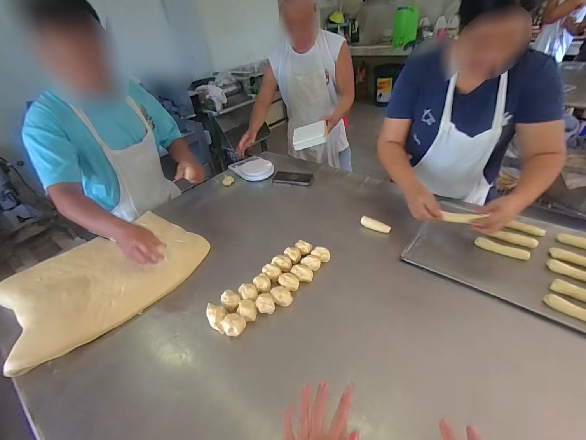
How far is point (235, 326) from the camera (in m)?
0.64
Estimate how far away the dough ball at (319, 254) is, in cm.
82.9
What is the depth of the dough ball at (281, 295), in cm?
72.4
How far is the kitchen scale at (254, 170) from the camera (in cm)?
129.4
